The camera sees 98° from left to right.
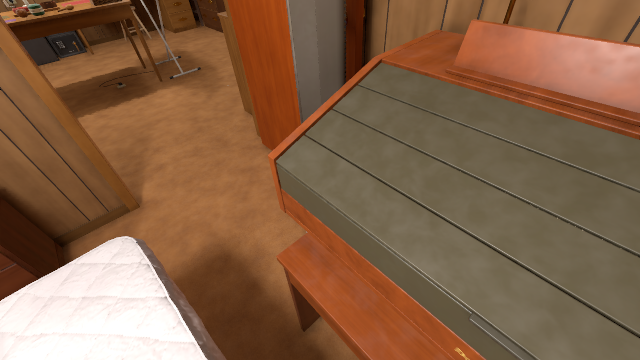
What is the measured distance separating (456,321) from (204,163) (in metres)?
1.983

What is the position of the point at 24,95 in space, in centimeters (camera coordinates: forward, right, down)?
(120.0, -126.5, -36.2)

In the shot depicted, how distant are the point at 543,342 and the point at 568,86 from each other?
0.454 meters

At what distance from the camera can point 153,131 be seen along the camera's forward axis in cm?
244.1

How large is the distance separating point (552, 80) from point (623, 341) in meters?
0.442

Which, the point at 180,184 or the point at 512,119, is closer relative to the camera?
the point at 512,119

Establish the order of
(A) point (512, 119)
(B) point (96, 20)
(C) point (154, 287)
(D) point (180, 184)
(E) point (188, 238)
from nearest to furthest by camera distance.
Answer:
(A) point (512, 119) < (C) point (154, 287) < (E) point (188, 238) < (D) point (180, 184) < (B) point (96, 20)

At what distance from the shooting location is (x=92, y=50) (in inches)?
169.29

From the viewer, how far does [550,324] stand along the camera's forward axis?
0.348m

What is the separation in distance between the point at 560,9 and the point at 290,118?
4.051 feet

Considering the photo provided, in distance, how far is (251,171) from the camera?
1.966m

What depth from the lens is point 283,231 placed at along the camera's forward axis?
156.8cm

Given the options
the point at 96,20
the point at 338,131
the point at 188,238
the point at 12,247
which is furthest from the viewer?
the point at 96,20

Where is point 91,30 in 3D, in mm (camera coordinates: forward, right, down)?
(4404, -3590, -2349)

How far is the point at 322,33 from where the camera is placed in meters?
0.837

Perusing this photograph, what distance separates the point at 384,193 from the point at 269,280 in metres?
1.028

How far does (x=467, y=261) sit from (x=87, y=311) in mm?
806

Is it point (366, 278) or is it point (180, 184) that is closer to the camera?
point (366, 278)

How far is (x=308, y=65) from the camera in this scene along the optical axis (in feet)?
2.972

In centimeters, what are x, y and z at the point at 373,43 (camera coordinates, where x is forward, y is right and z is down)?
(111.7, 21.3, -54.4)

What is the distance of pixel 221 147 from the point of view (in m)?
2.202

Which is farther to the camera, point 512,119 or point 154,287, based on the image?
point 154,287

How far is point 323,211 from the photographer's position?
580 mm
